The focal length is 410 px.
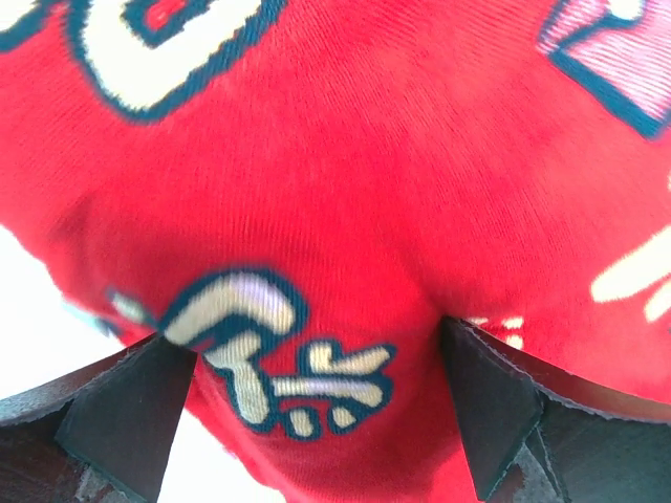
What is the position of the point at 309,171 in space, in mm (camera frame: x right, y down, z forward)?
(-10, -24, 120)

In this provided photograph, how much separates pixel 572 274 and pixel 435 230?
0.161 ft

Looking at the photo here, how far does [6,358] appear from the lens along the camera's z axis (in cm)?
16.0

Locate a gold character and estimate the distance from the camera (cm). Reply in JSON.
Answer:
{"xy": [262, 345], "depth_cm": 13.3}

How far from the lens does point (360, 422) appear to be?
0.486 ft

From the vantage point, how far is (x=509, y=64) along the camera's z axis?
0.388 feet

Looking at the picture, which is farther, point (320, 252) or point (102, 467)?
point (320, 252)

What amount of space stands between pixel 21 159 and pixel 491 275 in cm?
14.8

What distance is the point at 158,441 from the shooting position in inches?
4.45

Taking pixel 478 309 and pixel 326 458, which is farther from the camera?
pixel 326 458

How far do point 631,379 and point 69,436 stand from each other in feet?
0.588

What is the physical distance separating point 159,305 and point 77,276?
0.100 feet

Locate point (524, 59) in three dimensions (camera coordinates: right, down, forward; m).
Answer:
(0.053, -0.057, 0.118)

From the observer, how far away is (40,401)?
77 millimetres

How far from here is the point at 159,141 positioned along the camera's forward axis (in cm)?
11.7

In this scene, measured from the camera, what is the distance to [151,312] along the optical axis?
13.2 cm

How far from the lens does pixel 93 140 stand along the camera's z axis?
0.388 feet
